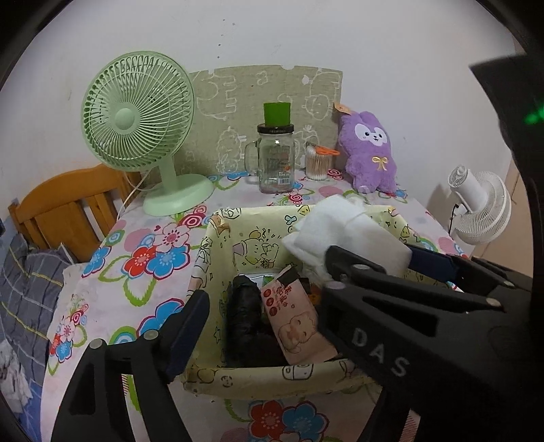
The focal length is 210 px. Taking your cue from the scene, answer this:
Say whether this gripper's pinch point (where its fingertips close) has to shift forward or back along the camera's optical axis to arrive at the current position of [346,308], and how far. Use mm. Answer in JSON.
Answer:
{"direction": "back", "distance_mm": 69}

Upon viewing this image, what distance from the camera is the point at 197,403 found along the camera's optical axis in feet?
0.453

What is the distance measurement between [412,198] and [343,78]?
350 mm

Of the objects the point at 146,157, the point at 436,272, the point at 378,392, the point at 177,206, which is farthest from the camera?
the point at 177,206

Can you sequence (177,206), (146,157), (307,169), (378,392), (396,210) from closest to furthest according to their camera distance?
(378,392) < (396,210) < (146,157) < (177,206) < (307,169)

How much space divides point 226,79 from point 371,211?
17.49 inches

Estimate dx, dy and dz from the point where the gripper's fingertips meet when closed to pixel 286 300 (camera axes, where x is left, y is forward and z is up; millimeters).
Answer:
(-11, 41, -19)

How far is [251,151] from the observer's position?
19.70 inches

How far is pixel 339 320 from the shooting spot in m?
0.066

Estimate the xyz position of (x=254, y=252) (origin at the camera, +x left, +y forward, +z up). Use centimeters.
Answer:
(2.1, 22.2, -1.6)

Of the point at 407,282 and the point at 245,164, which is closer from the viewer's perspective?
the point at 407,282

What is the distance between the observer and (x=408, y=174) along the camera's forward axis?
1.899 ft

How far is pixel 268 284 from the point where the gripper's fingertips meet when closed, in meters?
0.064

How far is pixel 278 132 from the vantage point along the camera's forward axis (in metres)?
0.353

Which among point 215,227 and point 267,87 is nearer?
point 215,227

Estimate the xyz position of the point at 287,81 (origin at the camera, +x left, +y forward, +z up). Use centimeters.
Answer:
(-3.2, 39.8, 37.6)

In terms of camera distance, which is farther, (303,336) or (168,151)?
(168,151)

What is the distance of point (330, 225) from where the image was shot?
0.138 metres

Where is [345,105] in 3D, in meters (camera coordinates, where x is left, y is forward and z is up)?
(-0.185, 0.442, 0.342)

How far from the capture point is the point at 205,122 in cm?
44.2

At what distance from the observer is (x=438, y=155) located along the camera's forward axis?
53.4cm

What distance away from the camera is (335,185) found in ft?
1.518

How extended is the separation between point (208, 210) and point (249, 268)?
0.204 metres

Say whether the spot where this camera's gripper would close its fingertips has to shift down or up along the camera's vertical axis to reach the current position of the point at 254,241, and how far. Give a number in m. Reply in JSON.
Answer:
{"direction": "up", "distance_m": 0.031}

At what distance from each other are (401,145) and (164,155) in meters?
0.636

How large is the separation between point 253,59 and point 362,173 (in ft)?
1.226

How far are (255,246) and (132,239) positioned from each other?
26.8 centimetres
